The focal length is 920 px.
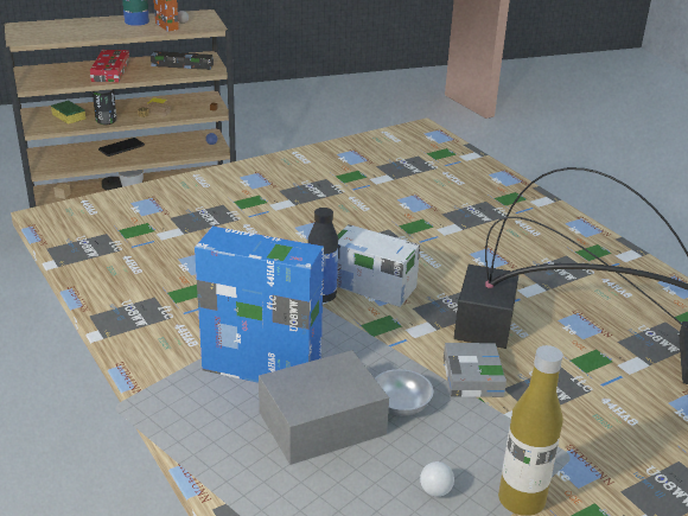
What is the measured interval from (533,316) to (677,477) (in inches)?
14.91

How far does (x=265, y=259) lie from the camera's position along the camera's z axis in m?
1.23

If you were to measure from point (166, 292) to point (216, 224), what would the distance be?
0.768 feet

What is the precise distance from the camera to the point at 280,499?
1.15 metres

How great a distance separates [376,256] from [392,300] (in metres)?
0.08

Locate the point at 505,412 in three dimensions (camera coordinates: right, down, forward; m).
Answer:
(0.230, 0.219, 1.307)

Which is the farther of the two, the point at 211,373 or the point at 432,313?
the point at 432,313

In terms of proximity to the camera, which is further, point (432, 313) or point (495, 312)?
point (432, 313)

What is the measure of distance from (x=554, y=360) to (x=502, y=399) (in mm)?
307

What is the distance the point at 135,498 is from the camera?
7.134 feet

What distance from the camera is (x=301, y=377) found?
4.105 feet

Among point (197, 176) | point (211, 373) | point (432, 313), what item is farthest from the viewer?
point (197, 176)

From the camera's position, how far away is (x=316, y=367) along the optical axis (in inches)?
50.06

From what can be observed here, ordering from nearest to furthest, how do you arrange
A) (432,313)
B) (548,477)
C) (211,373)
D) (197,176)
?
(548,477) < (211,373) < (432,313) < (197,176)

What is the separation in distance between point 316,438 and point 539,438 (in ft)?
0.96

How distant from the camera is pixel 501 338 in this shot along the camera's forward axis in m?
1.42

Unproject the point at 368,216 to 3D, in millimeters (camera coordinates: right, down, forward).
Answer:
(47, -80, 1771)

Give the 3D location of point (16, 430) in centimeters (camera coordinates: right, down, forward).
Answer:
(-83.7, 43.9, 235.8)

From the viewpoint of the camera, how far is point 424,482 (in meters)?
1.15

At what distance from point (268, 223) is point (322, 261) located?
488 millimetres

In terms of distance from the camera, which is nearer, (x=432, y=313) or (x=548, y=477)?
(x=548, y=477)

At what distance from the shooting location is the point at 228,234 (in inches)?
50.38

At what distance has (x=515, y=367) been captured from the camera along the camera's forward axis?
139.4cm
